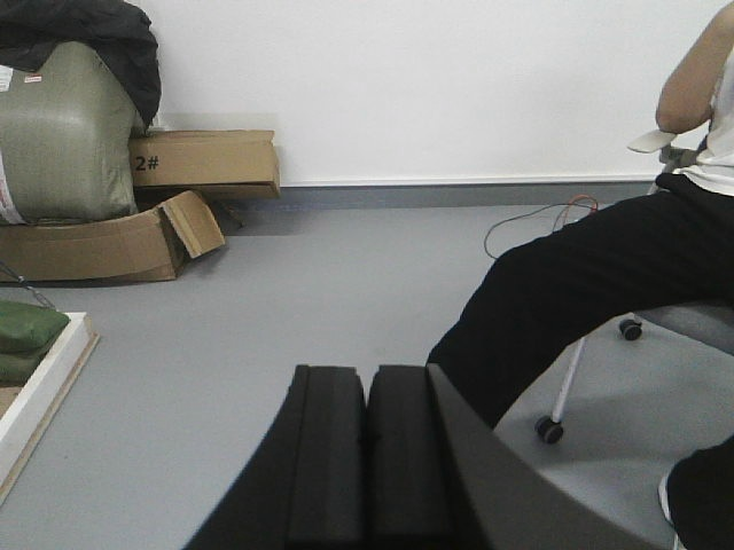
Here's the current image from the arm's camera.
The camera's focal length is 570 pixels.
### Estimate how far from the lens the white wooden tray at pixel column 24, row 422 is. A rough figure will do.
Approx. 1252 mm.

